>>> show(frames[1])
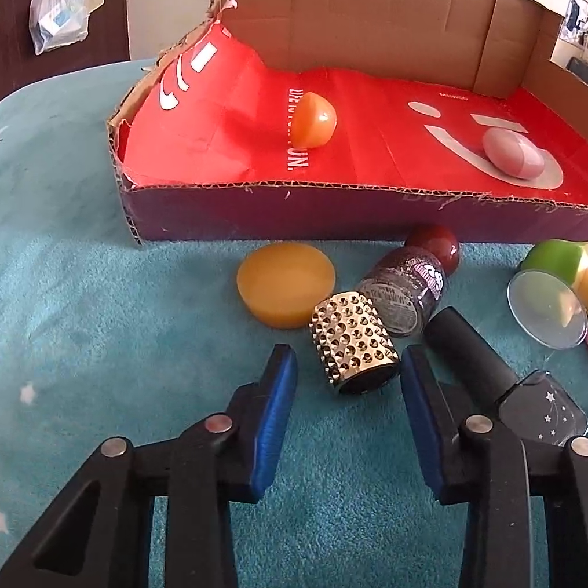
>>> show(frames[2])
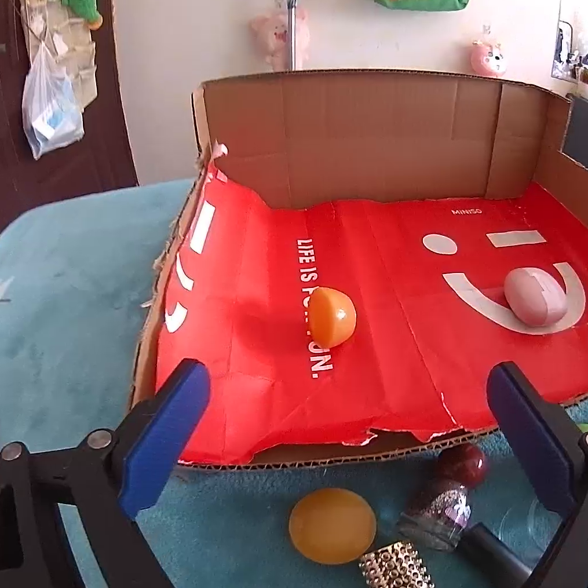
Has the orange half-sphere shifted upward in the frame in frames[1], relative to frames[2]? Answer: Yes.
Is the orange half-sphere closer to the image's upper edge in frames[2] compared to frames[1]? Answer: No.
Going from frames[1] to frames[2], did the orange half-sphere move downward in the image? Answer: Yes.
